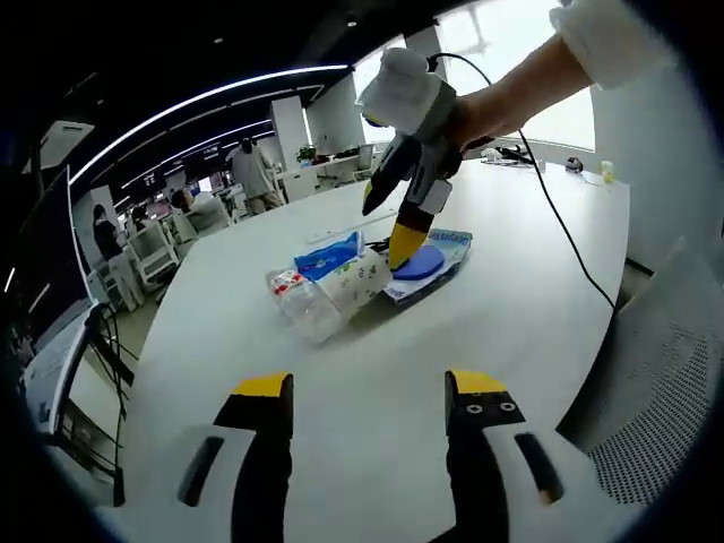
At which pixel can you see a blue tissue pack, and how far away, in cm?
(328, 258), 41.4 cm

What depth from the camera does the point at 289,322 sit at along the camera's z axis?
0.326 m

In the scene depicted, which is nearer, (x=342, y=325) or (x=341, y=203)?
(x=342, y=325)

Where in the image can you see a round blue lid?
[428,267]

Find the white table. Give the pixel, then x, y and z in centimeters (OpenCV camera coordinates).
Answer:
[498, 328], at (15.2, 6.9, 24.7)

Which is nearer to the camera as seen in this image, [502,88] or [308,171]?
[502,88]

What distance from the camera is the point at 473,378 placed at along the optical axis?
0.312 feet

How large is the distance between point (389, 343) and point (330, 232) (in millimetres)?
408

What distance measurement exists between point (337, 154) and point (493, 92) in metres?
3.759

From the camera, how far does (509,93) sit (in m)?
0.145

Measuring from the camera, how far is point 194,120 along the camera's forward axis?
10.848ft

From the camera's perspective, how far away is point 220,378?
24.5 cm

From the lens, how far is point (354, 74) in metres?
3.705

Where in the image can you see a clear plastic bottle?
(300,307)

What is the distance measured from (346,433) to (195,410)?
19.9cm

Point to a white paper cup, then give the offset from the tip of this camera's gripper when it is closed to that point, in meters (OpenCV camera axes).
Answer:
(356, 281), offset (-0.012, -0.037, 0.151)

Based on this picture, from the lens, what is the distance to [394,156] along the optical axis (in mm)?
247

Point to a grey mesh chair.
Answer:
[668,373]

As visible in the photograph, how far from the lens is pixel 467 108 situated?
0.540 feet

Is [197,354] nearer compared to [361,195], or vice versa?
[197,354]

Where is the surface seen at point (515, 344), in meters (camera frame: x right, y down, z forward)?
(0.162, 0.083, 0.221)

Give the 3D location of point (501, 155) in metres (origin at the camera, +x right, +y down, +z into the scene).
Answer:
(0.972, -0.838, 1.414)

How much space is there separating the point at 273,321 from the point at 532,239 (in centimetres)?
50.4
